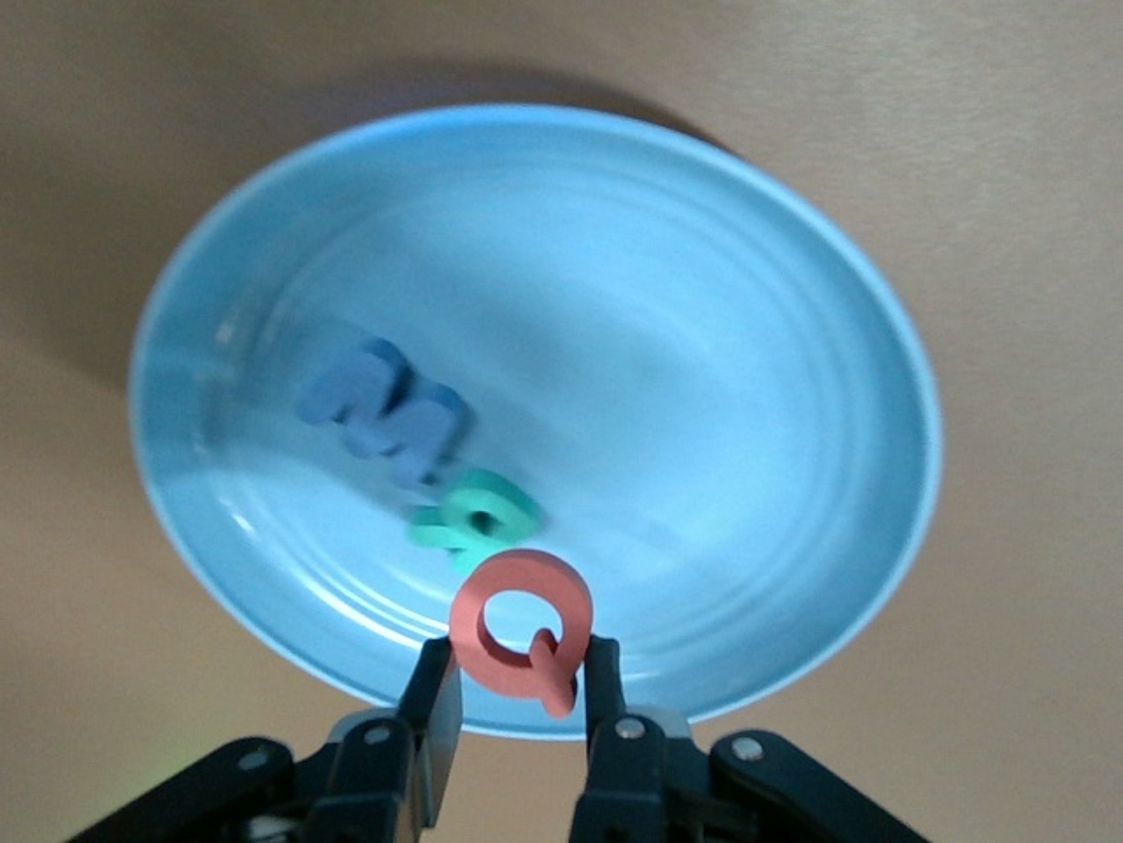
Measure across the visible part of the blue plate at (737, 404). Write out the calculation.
Physical span ≈ 18.1 cm
Edge pixels: (130, 386), (939, 431)
Span in pixels = √((939 − 130)² + (431 − 386)²) = 810 px
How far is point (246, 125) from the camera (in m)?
0.146
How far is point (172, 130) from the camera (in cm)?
14.7
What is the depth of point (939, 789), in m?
0.272
